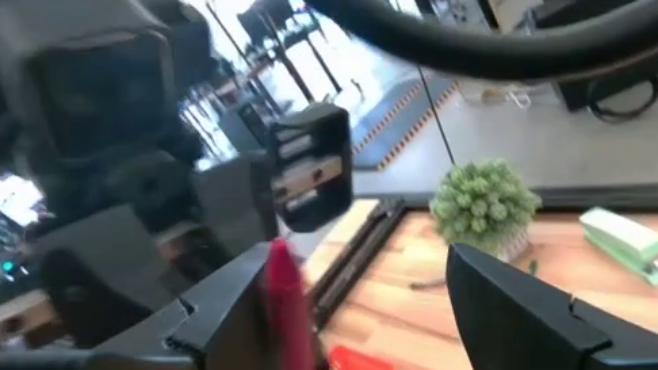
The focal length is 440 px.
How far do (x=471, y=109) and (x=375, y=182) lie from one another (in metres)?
0.910

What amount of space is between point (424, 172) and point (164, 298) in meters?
2.861

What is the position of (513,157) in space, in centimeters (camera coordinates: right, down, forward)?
(103.0, -15.0, 244.1)

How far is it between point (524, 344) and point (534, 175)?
2.372 meters

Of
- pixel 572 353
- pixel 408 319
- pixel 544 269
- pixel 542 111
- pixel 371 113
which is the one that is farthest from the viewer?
pixel 371 113

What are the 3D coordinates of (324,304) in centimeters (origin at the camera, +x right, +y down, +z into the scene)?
(-0.8, 20.9, 76.8)

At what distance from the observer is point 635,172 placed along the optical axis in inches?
72.76

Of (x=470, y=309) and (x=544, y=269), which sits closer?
(x=470, y=309)

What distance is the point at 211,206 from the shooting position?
14.9cm

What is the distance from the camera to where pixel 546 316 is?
0.227 feet

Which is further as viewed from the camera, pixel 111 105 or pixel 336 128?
pixel 336 128

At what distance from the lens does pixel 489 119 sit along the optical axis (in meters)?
2.976

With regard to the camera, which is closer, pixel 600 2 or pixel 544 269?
pixel 544 269

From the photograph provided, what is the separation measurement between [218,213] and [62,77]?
0.205 ft

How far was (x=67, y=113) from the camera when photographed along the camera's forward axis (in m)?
0.137

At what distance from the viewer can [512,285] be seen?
8.1 cm

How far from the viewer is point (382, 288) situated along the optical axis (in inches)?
29.33

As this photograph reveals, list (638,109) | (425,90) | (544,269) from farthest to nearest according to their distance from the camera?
(425,90)
(638,109)
(544,269)

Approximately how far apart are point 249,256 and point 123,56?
3.36 inches

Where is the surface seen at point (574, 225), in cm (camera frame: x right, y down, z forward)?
(34.9, 5.8, 61.9)

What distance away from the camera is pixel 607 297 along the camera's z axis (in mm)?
505

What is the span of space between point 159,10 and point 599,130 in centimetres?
251.4

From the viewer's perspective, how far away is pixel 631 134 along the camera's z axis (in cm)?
204.7
